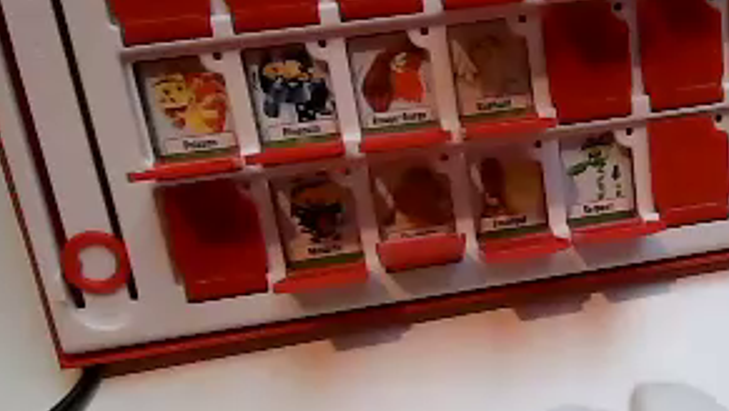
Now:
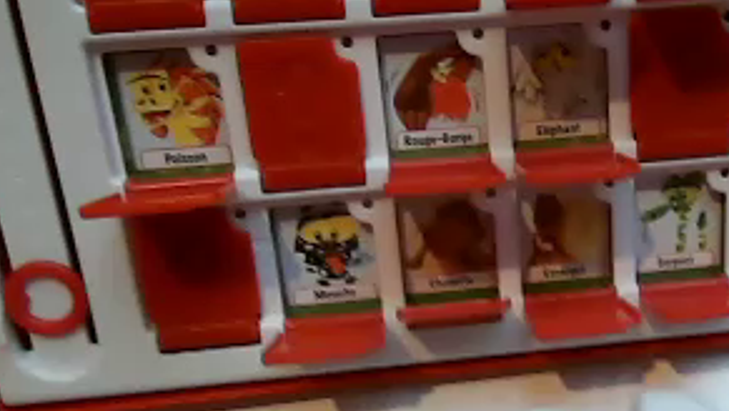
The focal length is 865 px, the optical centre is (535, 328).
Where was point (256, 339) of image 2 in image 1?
[264, 288]
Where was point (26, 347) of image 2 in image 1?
[79, 304]
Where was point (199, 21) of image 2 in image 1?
[207, 32]
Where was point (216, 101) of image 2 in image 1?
[222, 96]
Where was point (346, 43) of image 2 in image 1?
[322, 45]
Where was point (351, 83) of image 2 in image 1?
[327, 76]
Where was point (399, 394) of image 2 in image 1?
[384, 331]
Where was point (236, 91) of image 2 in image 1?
[238, 87]
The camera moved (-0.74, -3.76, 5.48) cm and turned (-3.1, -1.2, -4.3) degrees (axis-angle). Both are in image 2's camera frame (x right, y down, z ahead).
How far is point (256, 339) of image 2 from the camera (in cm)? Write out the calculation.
Same point in image 1: (264, 288)
Lens distortion: small
Corrected for the turn = (264, 288) rotated by (3.1, 1.2, 4.3) degrees = (288, 222)
Disparity in y = 222 - 339 = -117 px
Pixels from centre = 222 - 328 = -106 px
Depth = (focal length * move down - pixels from centre * move ahead) / disparity = (865 * (-3.76) - (-106) * 5.48) / (-117) = (-3252.4 - (-580.88)) / (-117) = -2671.52 / (-117) = 22.8 cm
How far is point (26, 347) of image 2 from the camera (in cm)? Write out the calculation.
Same point in image 1: (79, 304)
Lens distortion: small
Corrected for the turn = (79, 304) rotated by (3.1, 1.2, 4.3) degrees = (105, 224)
Disparity in y = 224 - 347 = -123 px
Pixels from centre = 224 - 328 = -104 px
Depth = (focal length * move down - pixels from centre * move ahead) / disparity = (865 * (-3.76) - (-104) * 5.48) / (-123) = (-3252.4 - (-569.92)) / (-123) = -2682.48 / (-123) = 21.8 cm
